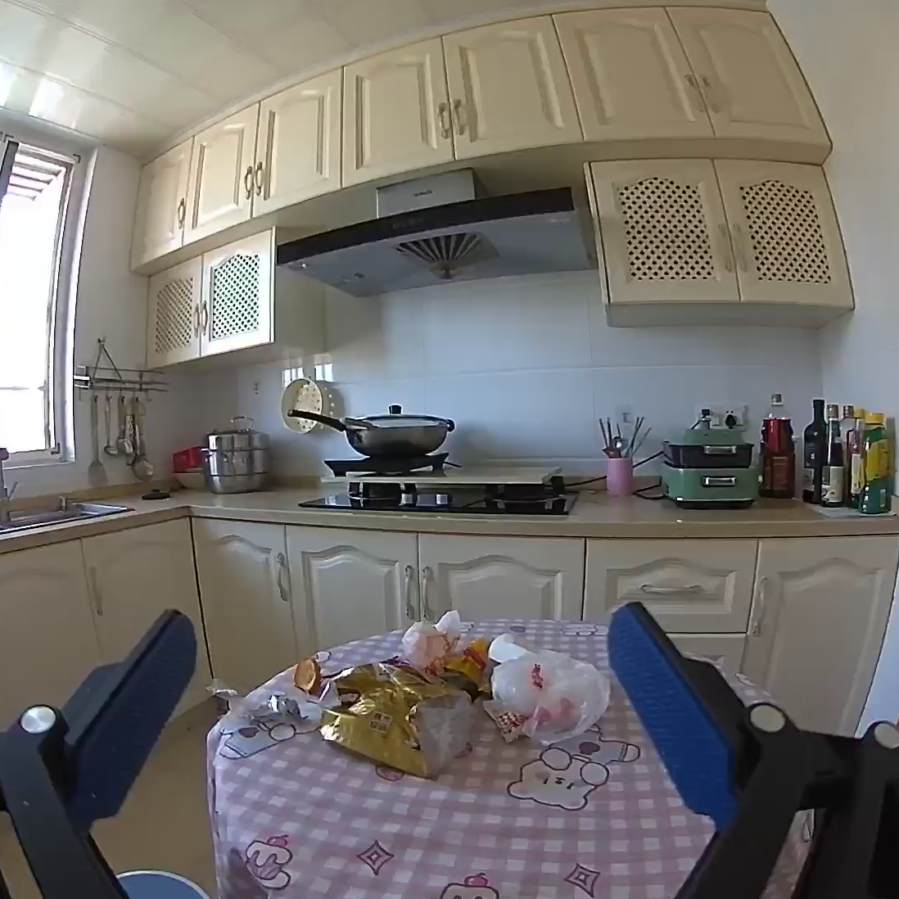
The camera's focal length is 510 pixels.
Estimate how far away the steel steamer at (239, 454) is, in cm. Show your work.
True size: about 26.3 cm
Opposite edges: (202, 454), (268, 454)
Size in the image = 268 - 202 = 66 px
Depth = focal length * true size / size in the image = 510 * 26.3 / 66 = 203.2 cm
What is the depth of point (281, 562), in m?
1.428
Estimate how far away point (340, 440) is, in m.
1.978
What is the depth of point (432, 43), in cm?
122.6
